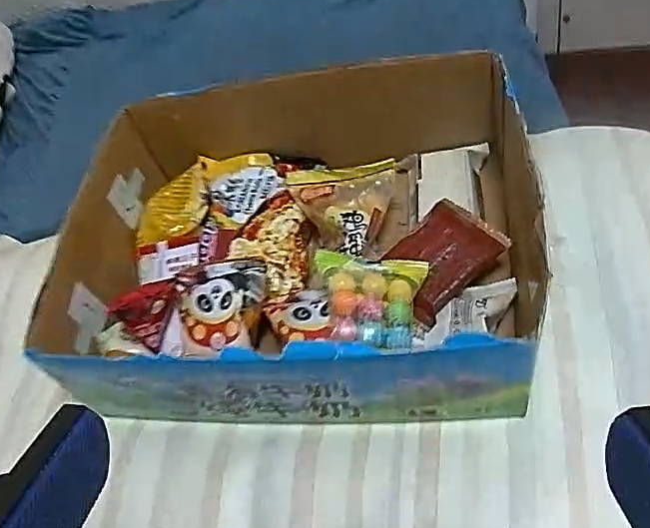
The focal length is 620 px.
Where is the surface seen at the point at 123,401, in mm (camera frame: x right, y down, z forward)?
(-147, 100, 424)

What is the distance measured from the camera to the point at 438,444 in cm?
38.4

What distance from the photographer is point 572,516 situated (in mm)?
332

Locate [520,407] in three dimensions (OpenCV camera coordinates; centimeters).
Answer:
(12.2, 9.2, 36.9)

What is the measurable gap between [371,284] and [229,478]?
165 millimetres

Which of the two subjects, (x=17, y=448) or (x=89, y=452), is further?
(x=17, y=448)

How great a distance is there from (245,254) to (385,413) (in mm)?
164

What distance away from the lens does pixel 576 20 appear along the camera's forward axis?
5.784 feet

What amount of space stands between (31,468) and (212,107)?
0.452m

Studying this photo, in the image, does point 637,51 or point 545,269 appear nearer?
point 545,269

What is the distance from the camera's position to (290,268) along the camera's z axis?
468 millimetres

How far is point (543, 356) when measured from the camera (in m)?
0.401

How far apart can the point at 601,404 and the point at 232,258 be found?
0.287m

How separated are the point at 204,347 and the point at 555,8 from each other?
1764 millimetres

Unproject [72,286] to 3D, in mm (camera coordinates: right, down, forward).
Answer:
(-193, 19, 443)

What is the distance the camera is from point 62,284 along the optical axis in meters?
0.434

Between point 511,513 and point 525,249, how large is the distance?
171 mm

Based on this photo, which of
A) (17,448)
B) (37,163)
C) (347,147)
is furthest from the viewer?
(37,163)

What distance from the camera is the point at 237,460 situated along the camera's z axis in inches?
16.16

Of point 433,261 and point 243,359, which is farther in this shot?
point 433,261

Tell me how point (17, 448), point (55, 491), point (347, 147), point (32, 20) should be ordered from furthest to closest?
point (32, 20)
point (347, 147)
point (17, 448)
point (55, 491)

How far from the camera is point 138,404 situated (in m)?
0.421

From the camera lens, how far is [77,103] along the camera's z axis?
1.353 meters
